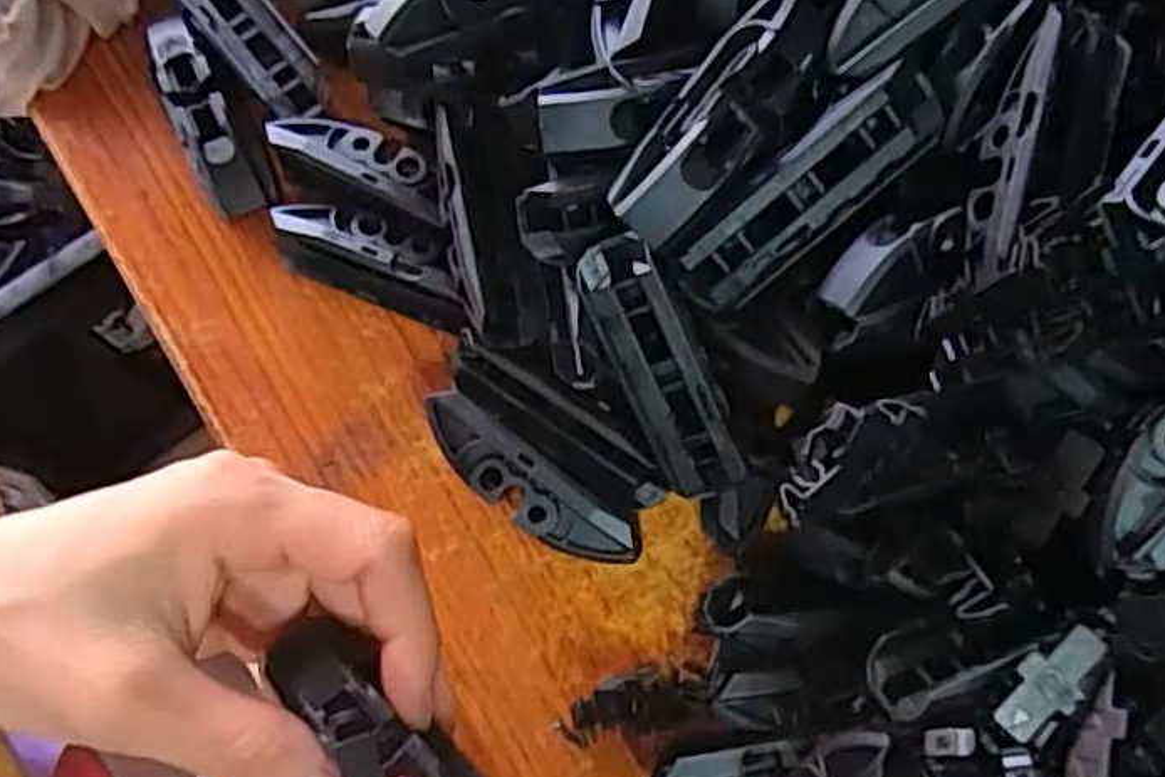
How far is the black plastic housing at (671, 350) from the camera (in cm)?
24.4
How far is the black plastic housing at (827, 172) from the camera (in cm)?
22.9
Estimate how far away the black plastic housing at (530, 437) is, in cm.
27.1
